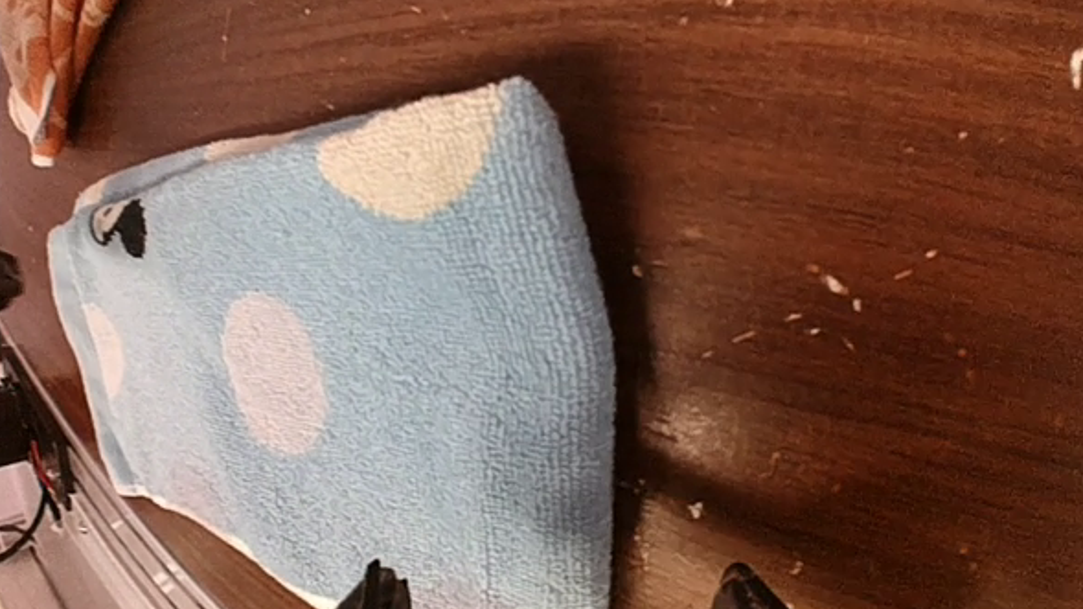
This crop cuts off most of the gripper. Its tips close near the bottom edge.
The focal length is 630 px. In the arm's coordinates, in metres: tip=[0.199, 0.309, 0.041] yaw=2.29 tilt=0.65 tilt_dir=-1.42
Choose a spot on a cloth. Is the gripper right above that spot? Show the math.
Cloth: pixel (341, 337)
Spot straight below the gripper: (615, 546)
Gap right in the picture: about -0.063 m
Gap up in the picture: about 0.036 m
Picture right, in the arm's axes = (cos(yaw), sin(yaw)) = (cos(2.29), sin(2.29)) = (-0.659, 0.752)
Picture up, in the arm's axes = (-sin(yaw), cos(yaw)) = (-0.752, -0.659)
Move = gap right * picture right + gap up * picture up = -0.063 * (-0.659, 0.752) + 0.036 * (-0.752, -0.659) = (0.014, -0.071) m
New position = tip + move = (0.199, 0.309) + (0.014, -0.071) = (0.213, 0.238) m
Length of the move = sqrt(0.014^2 + (-0.071)^2) = 0.072 m
Lined up (within 0.02 m)? 0.072 >= 0.02, so no
